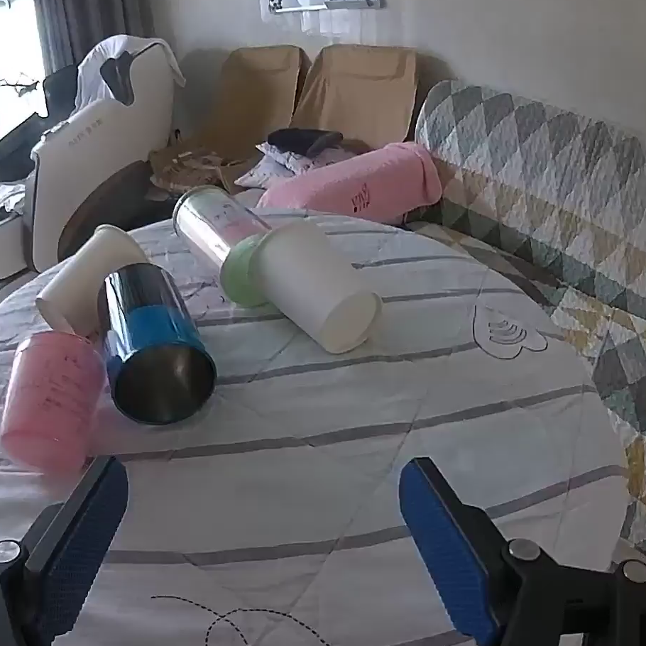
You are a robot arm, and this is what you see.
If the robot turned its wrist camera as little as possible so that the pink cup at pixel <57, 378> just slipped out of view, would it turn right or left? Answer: Right
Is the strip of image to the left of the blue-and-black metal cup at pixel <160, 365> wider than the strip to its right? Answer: No
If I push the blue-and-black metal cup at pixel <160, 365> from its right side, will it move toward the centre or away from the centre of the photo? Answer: Away from the centre
